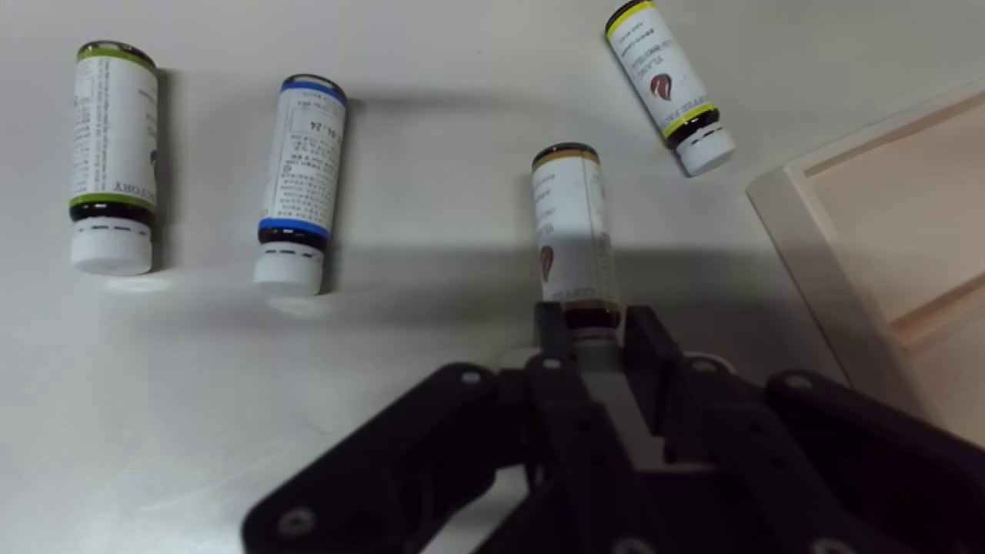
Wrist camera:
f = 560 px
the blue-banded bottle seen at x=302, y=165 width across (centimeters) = 2.3
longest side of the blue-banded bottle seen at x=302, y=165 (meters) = 0.079
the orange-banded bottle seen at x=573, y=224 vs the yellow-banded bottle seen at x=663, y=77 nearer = orange-banded bottle
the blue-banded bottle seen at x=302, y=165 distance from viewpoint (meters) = 0.191
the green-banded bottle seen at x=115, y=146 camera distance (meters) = 0.182
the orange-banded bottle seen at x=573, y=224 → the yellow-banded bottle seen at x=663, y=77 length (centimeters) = 9.6
